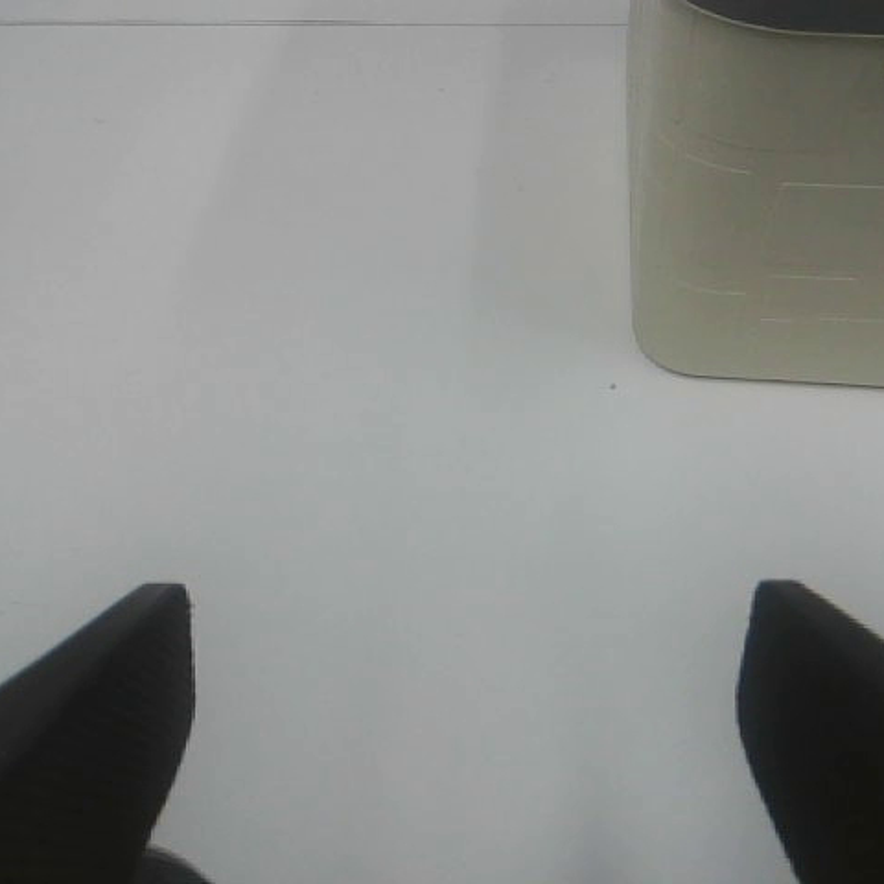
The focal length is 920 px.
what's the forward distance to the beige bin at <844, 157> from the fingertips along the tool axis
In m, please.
approx. 0.249 m
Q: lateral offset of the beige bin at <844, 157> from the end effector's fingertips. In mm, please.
right by 145 mm
